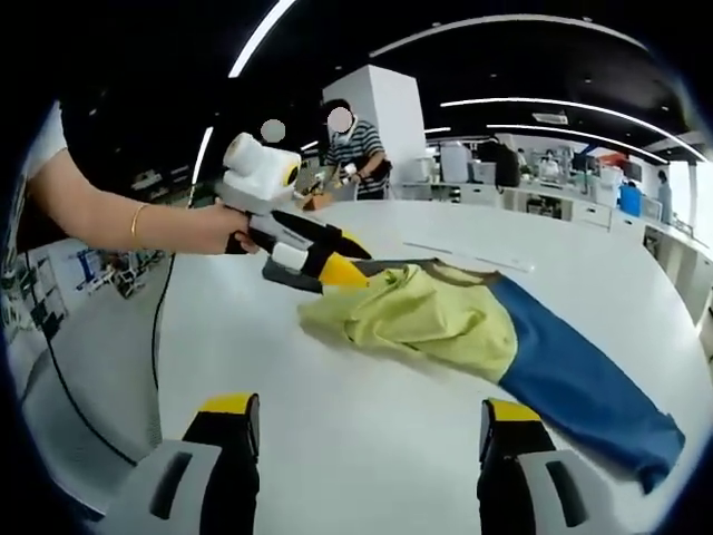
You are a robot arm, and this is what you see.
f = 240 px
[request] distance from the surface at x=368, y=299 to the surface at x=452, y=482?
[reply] approx. 20.8cm
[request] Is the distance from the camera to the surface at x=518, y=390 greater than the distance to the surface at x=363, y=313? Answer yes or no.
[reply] no
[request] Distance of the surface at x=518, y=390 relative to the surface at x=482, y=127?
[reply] approx. 655.9cm
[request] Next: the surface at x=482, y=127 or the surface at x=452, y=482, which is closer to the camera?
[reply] the surface at x=452, y=482
